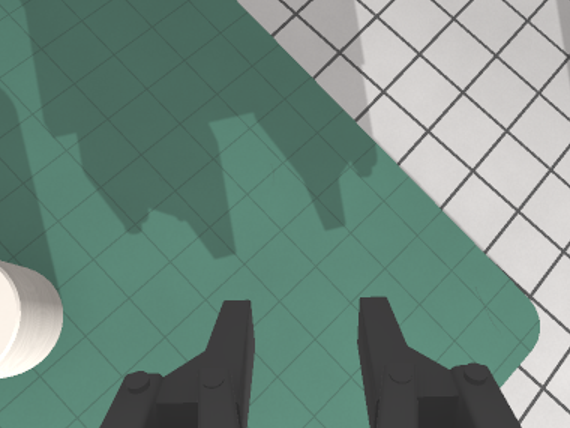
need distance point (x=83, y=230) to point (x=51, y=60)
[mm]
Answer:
Estimated: 56 millimeters.
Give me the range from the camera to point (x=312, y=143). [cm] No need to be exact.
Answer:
Depth: 16 centimeters.
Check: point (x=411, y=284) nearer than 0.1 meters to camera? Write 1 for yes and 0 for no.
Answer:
0
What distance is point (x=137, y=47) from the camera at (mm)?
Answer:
161 millimeters, roughly.
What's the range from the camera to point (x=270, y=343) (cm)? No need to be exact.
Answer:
Looks like 14 centimeters.
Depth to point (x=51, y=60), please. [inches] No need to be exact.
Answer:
6 inches or so.
